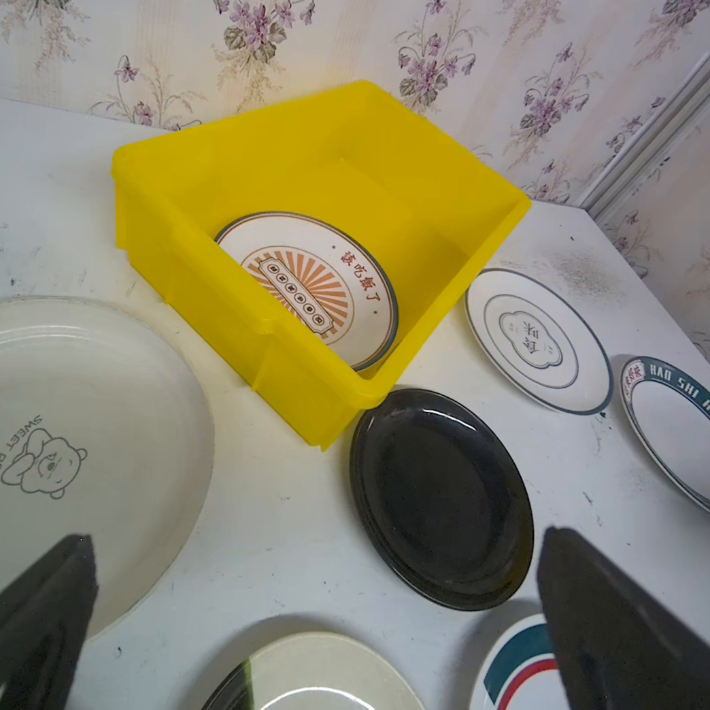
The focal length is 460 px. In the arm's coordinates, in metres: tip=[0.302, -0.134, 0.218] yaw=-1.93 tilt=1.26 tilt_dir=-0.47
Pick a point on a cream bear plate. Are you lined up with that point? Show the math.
Cream bear plate: at (28, 428)
Going straight down, the gripper lands at: (187, 691)
Error right in the image ~ -0.119 m
Error up in the image ~ 0.115 m
Image right, in the arm's axes = (cos(yaw), sin(yaw)) = (cos(-1.93), sin(-1.93)) = (-0.352, -0.936)
Image up, in the arm's axes = (-sin(yaw), cos(yaw)) = (0.936, -0.352)
Move = error right * image right + error up * image up = -0.119 * (-0.352, -0.936) + 0.115 * (0.936, -0.352) = (0.150, 0.071) m
New position = tip + move = (0.302, -0.134) + (0.150, 0.071) = (0.452, -0.063) m
Length of the move = sqrt(0.150**2 + 0.071**2) = 0.166 m
Lined up (within 0.02 m)? 0.166 >= 0.02, so no
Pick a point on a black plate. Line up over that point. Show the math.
Black plate: at (441, 498)
Going straight down, the gripper lands at: (187, 691)
Error right in the image ~ 0.168 m
Error up in the image ~ 0.110 m
Image right, in the arm's axes = (cos(yaw), sin(yaw)) = (cos(-1.93), sin(-1.93)) = (-0.352, -0.936)
Image up, in the arm's axes = (-sin(yaw), cos(yaw)) = (0.936, -0.352)
Move = error right * image right + error up * image up = 0.168 * (-0.352, -0.936) + 0.110 * (0.936, -0.352) = (0.044, -0.196) m
New position = tip + move = (0.302, -0.134) + (0.044, -0.196) = (0.346, -0.330) m
Length of the move = sqrt(0.044**2 + (-0.196)**2) = 0.201 m
Already lined up (within 0.02 m)? 0.201 >= 0.02, so no
